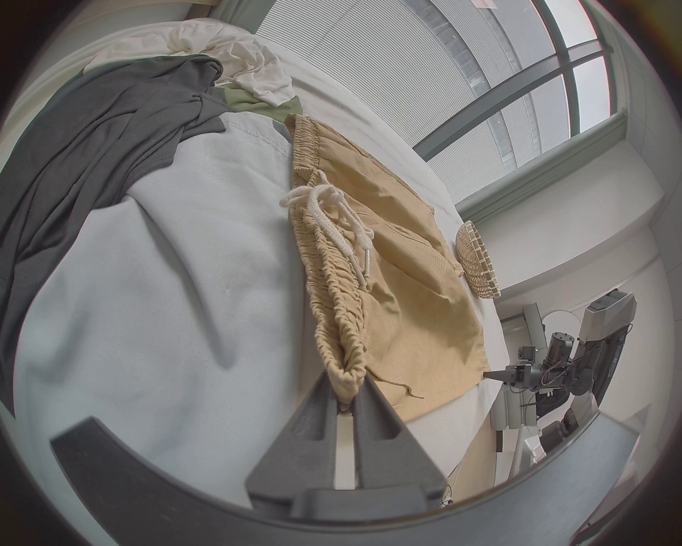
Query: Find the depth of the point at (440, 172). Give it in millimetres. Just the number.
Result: 1304
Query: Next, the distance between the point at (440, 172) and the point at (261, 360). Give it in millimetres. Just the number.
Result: 1745
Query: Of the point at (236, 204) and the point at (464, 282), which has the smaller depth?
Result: point at (236, 204)
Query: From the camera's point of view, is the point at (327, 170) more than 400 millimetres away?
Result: no
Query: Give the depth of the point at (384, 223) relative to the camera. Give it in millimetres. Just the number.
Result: 203
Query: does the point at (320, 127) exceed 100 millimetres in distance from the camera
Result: yes
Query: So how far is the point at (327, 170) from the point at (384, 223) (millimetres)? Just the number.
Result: 86
